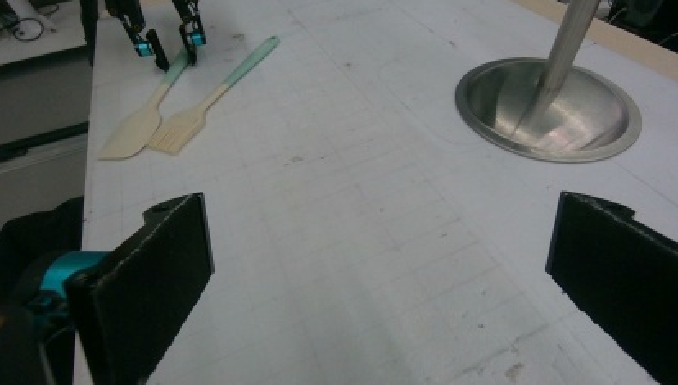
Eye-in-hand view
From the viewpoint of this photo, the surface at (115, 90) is 37 centimeters away.
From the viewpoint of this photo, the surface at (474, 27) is 41 centimeters away.
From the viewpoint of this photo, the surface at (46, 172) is 123 centimeters away.
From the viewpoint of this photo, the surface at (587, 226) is 8 centimeters away.
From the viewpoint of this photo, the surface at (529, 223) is 23 centimeters away.
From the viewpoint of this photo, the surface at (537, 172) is 26 centimeters away.
